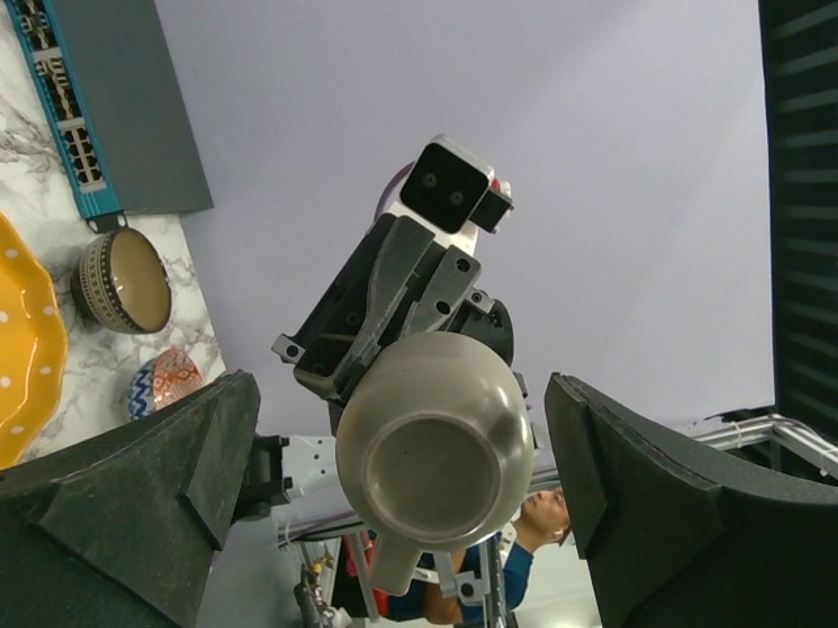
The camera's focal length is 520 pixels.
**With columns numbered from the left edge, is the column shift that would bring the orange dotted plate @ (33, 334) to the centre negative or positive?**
Positive

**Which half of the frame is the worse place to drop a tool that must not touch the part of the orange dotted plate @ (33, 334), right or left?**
Left

